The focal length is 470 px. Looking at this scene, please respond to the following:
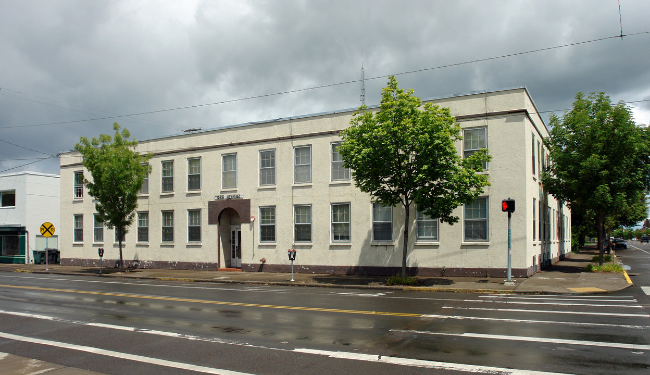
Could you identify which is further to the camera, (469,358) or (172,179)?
(172,179)

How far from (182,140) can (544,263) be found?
21770 millimetres

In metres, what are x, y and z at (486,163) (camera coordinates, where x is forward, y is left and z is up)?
(20.64, -7.04, 1.05)

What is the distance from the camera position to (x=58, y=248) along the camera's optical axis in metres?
38.5

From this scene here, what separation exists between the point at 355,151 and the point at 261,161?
9.22 m

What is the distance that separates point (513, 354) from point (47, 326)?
10114mm

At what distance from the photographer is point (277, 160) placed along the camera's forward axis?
25.5 m

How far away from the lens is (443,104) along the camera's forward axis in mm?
21516

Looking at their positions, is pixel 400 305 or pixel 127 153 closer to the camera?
pixel 400 305

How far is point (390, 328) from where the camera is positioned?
9.73 meters

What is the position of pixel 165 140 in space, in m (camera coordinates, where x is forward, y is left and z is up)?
(29.59, 9.97, 2.94)

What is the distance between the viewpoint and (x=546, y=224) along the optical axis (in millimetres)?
26375

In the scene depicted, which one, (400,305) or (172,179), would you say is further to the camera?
(172,179)

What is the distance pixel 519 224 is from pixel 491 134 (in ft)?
13.1

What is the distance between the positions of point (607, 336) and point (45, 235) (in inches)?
1219

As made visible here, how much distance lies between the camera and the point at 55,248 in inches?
1471

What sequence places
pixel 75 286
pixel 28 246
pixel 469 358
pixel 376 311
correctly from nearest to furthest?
pixel 469 358, pixel 376 311, pixel 75 286, pixel 28 246

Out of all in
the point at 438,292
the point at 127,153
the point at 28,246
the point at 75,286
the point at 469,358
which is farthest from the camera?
the point at 28,246

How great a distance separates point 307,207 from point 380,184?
6.76 meters

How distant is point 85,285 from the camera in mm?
20797

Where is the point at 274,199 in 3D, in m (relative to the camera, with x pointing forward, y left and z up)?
(25.45, 2.70, -0.63)

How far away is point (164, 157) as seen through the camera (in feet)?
97.1

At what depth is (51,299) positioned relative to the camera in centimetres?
1590
